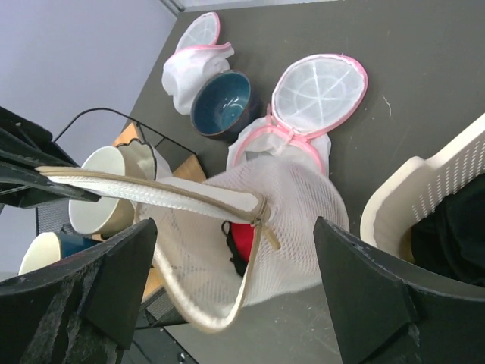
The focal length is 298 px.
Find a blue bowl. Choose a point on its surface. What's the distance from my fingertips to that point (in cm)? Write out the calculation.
Where the fingertips would meet: pixel (235, 224), depth ≈ 14.9 cm
Blue bowl: pixel (224, 106), depth ≈ 61.9 cm
Forward = object depth - fingertip depth = 61.9 - 14.9 = 47.0 cm
Right of the fingertips ≈ -3.3 cm
Down from the fingertips ≈ -18.2 cm
Distance = √(forward² + right² + down²) = √(47.0² + (-3.3)² + (-18.2)²) = 50.5 cm
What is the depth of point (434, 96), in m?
0.42
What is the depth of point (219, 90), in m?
0.60
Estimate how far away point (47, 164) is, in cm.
17.2
